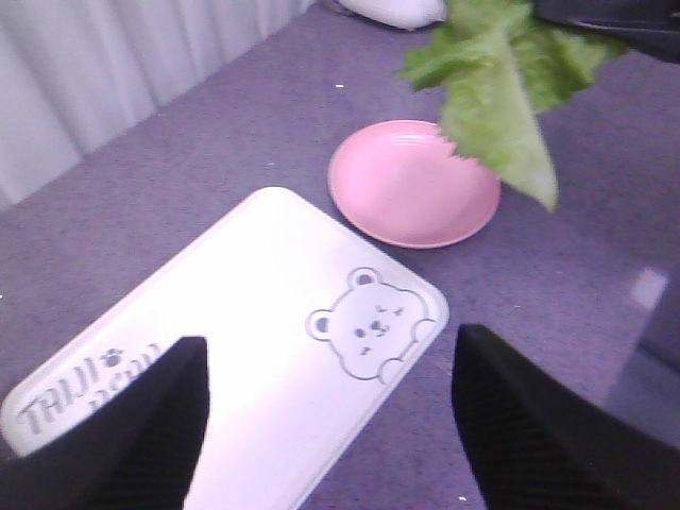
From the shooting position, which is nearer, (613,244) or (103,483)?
(103,483)

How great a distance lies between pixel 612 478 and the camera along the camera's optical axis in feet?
0.21

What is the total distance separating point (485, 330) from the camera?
0.369 feet

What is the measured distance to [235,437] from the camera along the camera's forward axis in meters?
0.47

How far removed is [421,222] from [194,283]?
0.858 feet

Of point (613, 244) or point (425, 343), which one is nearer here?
point (425, 343)

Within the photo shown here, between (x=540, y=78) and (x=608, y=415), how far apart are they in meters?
0.23

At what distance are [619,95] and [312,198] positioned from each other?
18.17 inches

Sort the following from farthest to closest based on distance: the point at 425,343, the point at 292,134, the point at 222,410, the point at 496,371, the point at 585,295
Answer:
the point at 292,134 > the point at 585,295 > the point at 425,343 > the point at 222,410 > the point at 496,371

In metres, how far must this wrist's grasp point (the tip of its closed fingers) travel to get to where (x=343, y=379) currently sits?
0.39

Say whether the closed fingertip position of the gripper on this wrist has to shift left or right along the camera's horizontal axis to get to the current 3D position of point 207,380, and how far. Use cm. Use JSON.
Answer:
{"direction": "left", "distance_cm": 2.7}

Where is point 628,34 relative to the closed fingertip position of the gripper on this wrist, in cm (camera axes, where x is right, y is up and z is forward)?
(14.1, 12.3, 12.8)

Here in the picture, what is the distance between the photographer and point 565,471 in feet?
0.23

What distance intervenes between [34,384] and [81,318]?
0.246 feet

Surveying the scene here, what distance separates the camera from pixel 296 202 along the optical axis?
2.036 feet

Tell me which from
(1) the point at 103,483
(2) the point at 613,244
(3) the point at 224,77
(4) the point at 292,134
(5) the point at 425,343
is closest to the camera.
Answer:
(1) the point at 103,483

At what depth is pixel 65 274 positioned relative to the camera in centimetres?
57.9

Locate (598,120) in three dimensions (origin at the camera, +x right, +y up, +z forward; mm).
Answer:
(361, 148, 708)

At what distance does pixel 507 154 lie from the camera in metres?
0.24

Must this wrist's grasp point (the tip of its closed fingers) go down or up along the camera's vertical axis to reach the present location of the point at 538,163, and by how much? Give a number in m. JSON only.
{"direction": "up", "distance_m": 0.061}

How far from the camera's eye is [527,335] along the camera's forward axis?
1.718 feet

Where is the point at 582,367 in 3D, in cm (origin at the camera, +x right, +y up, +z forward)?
(24.1, -12.9, 50.3)

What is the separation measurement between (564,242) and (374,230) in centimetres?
21.2

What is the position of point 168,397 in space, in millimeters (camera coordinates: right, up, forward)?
(-28, -29, 92)

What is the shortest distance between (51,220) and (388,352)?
0.42m

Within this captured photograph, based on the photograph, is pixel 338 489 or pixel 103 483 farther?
pixel 338 489

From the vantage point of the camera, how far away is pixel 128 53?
2.170 feet
